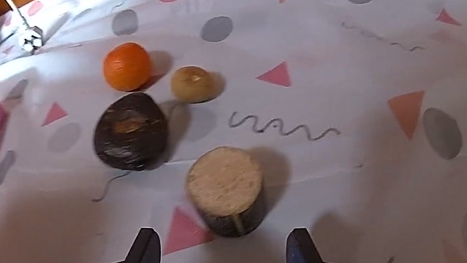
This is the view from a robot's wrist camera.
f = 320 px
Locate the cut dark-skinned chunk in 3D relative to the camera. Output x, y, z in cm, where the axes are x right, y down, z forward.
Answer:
[0.2, 2.2, 14.0]
